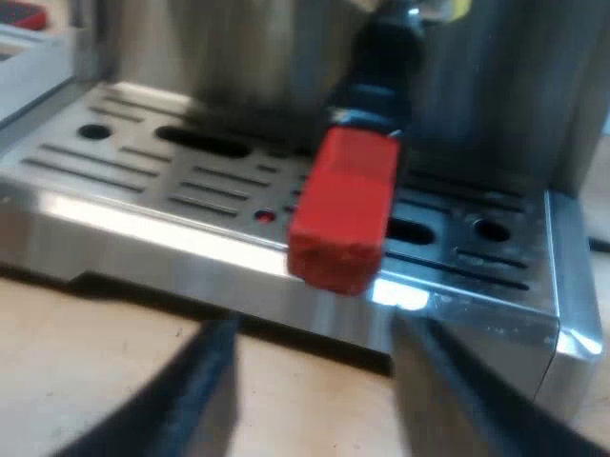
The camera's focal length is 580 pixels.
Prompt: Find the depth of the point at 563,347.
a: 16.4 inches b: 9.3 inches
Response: b

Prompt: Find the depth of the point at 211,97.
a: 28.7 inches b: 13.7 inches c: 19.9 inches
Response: b

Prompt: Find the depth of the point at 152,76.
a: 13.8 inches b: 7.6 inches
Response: a

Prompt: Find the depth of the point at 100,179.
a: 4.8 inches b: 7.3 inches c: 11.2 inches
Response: c

